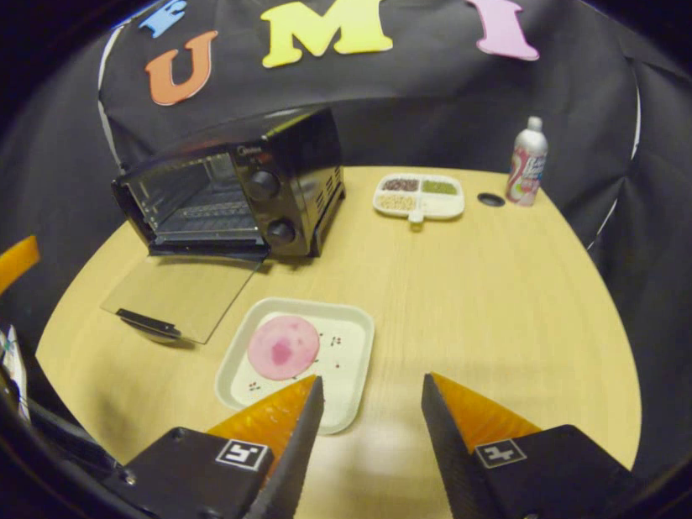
<question>What distance separates the white tray located at (x=345, y=354) from the camera in cm? Tell me briefly.</question>
<answer>Looks like 25.2 cm.</answer>
<question>Report the point-to-point distance between the spot at (x=507, y=207) and the divided dish located at (x=418, y=196). In cm, please. Tell me briefly.</question>
<answer>Straight line: 16.8 cm.</answer>
<question>Tell me the distance from the camera to the oven located at (x=232, y=194). In cm, please. Tell me briefly.</question>
<answer>51.1 cm from the camera.</answer>
<question>At what distance from the camera does the divided dish located at (x=418, y=196) appear in cm? Tell me briefly.</question>
<answer>About 44.5 cm.</answer>
<question>Estimate depth: the bottle located at (x=526, y=161). In cm, please. Tell me briefly.</question>
<answer>35.4 cm or so.</answer>
<question>Give me the depth of the spot at (x=478, y=238). In cm, please. Answer in a sentence.</question>
<answer>The spot at (x=478, y=238) sits about 35.7 cm away.</answer>
<question>Say whether the wooden table located at (x=500, y=304) is located less than 13 cm from the camera that shot this. Reply YES or NO.</question>
<answer>NO</answer>
